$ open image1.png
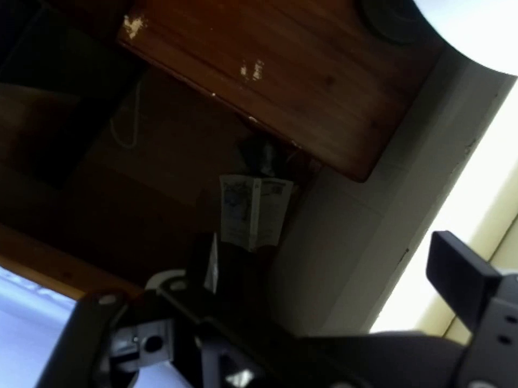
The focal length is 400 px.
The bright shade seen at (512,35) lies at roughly 0.256 meters from the camera.
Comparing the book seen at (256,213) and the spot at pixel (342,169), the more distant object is the book seen at (256,213).
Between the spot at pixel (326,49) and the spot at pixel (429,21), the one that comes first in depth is the spot at pixel (429,21).
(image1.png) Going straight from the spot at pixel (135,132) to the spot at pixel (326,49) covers 0.625 meters.
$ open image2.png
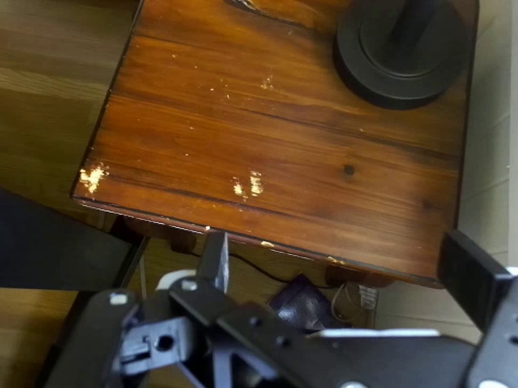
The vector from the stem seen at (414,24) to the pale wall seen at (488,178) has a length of 0.202 meters.
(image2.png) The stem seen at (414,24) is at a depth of 0.405 meters.
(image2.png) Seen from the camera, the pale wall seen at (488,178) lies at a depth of 0.471 meters.
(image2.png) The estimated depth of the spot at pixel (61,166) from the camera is 1.008 meters.
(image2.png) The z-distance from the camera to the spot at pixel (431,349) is 0.092 meters.
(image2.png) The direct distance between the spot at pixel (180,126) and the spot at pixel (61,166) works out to 0.703 meters.
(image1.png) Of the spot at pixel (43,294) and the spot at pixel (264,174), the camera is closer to the spot at pixel (43,294).
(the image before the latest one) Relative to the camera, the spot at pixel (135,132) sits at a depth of 1.022 meters.
